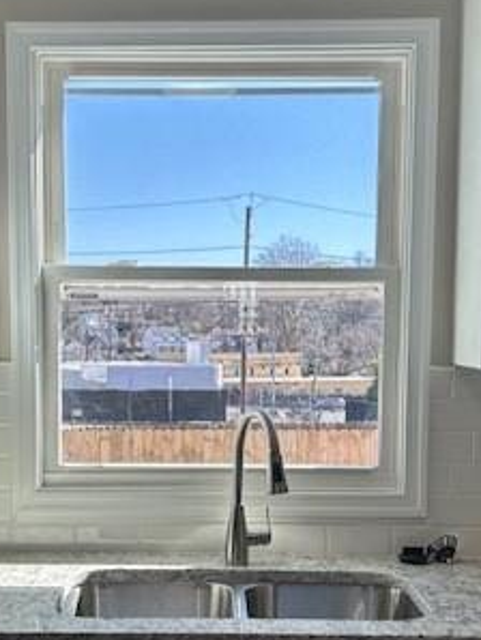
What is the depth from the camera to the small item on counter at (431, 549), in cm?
238.5
